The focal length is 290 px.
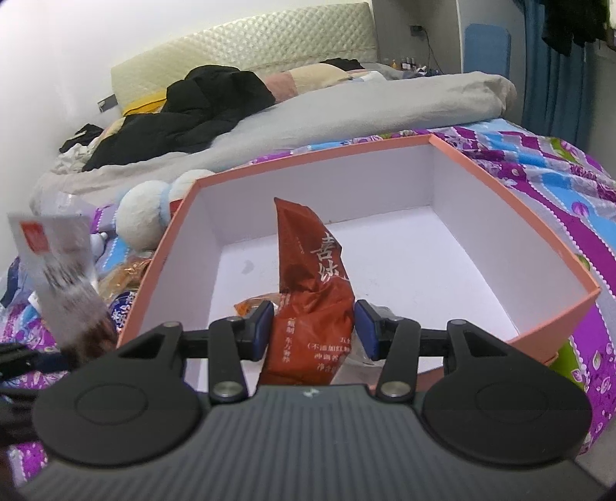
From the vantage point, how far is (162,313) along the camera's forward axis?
0.225 m

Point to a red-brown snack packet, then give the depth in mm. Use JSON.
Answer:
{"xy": [312, 285], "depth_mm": 150}

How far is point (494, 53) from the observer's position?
1.119 meters

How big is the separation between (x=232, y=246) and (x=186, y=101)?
2.098ft

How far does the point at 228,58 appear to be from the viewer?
1506 millimetres

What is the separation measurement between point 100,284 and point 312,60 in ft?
5.848

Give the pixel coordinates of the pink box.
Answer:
(539, 323)

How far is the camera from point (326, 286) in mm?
149

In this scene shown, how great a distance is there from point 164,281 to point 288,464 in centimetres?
24.6

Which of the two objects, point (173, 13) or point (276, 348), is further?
point (173, 13)

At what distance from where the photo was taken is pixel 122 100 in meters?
1.475

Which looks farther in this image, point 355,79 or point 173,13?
point 173,13

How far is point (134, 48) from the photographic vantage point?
1343 mm

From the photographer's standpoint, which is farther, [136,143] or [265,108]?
[265,108]

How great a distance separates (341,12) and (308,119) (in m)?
1.465

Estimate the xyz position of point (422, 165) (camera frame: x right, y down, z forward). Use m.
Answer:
(0.155, -0.103, 0.375)

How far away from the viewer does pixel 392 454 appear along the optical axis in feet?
0.123

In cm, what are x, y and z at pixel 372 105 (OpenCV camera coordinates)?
(15.3, -34.0, 66.8)

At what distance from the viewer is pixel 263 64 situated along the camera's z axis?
157.0cm

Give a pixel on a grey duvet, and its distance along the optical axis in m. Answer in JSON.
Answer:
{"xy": [346, 111], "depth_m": 0.650}
